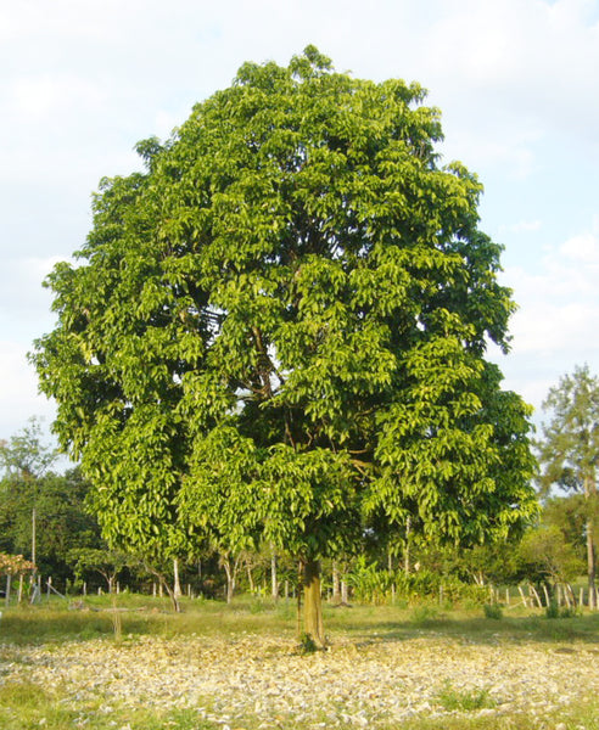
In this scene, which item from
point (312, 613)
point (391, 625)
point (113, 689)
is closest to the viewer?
point (113, 689)

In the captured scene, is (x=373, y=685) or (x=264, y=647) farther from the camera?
(x=264, y=647)

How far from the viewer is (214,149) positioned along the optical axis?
16.0 m

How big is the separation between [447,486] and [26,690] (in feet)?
28.8

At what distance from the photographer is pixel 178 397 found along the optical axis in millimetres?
15508

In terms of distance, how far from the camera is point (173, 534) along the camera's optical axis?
575 inches

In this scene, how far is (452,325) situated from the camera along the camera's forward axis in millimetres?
14992

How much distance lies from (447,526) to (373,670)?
10.8 feet

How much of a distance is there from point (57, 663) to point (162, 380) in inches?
257

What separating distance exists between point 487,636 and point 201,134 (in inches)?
692

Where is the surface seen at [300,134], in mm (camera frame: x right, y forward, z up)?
(13, 15273, 5115)

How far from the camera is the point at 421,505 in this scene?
14.0 meters

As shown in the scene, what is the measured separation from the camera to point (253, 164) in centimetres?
1553

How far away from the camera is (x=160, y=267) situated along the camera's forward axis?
50.5 ft

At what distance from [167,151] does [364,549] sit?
11.2m

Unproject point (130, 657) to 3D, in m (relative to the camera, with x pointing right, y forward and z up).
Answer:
(-3.94, 16.09, -6.84)

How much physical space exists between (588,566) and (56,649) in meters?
36.2

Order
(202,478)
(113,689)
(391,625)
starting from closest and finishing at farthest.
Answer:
(113,689) < (202,478) < (391,625)

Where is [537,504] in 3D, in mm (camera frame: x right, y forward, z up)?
(5190, 15023, -3040)

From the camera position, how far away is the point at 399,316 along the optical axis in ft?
49.3

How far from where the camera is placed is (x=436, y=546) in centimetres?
1562

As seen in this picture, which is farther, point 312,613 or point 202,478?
point 312,613

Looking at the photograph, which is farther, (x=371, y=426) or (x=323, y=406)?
(x=371, y=426)
